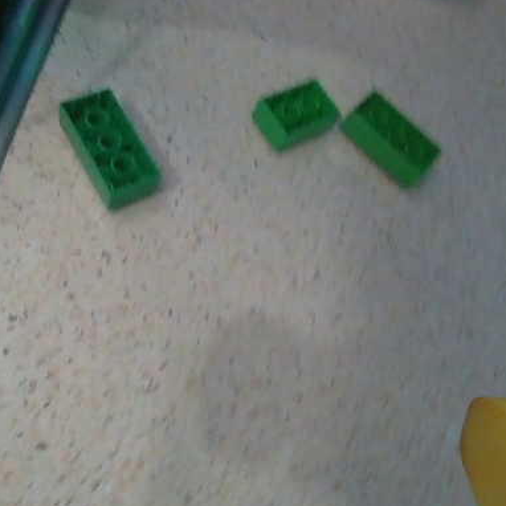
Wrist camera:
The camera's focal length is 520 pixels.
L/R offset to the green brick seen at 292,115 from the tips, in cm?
Right by 5.0 centimeters.
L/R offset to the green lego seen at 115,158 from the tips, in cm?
Left by 5.4 centimeters.
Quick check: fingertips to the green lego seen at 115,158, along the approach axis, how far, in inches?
Approximately 8.0 inches.
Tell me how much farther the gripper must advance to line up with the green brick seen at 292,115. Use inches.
Approximately 10.5 inches.
